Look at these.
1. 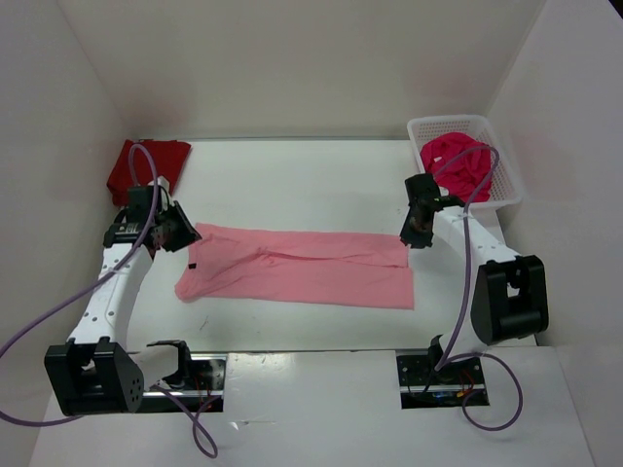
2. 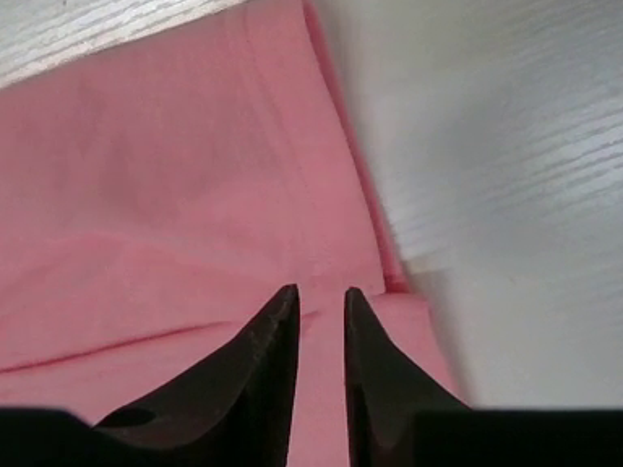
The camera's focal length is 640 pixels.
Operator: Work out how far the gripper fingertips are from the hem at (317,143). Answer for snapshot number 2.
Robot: 6.6 centimetres
